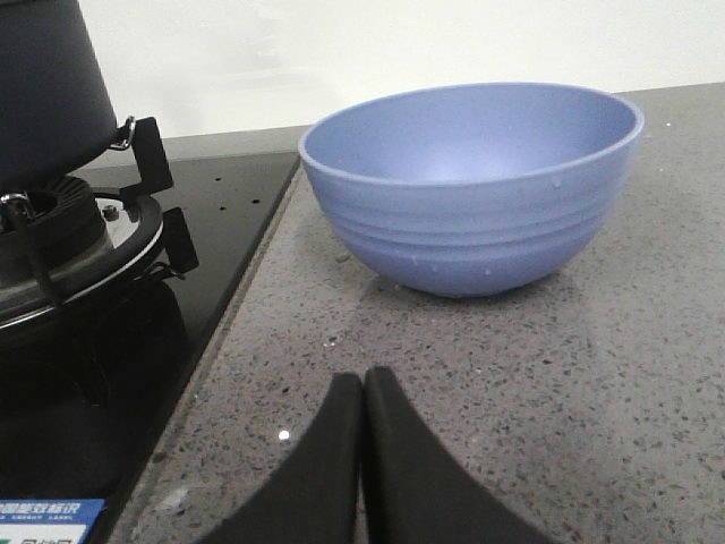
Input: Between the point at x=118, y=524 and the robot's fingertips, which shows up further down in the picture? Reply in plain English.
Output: The point at x=118, y=524 is further down in the picture.
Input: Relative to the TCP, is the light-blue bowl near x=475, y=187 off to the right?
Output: yep
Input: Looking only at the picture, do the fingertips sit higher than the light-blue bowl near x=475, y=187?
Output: Nope.
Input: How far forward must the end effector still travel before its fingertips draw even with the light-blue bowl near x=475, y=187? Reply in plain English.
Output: 86 mm forward.
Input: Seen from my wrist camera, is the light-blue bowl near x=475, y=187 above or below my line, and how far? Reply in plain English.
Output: Move 28 mm up.
